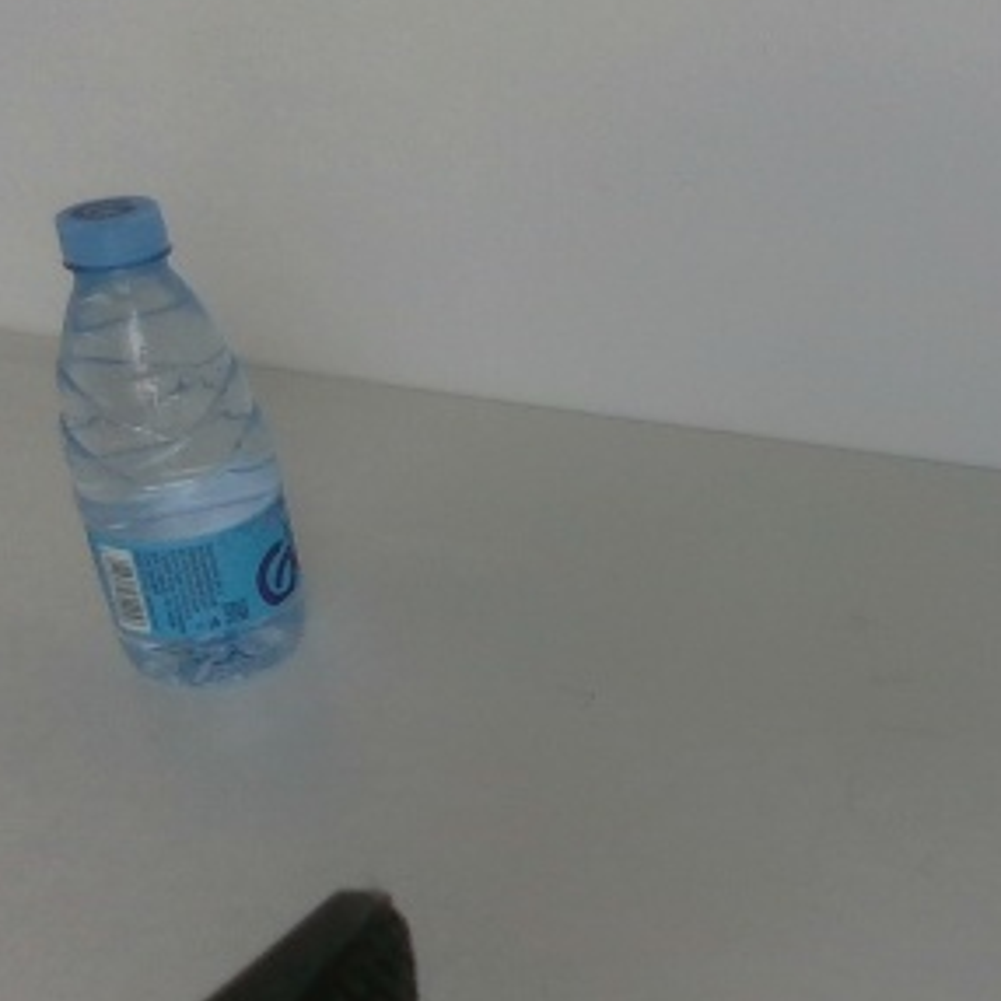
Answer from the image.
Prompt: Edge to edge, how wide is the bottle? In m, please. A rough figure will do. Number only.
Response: 0.06

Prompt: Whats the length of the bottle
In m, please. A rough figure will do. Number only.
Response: 0.17

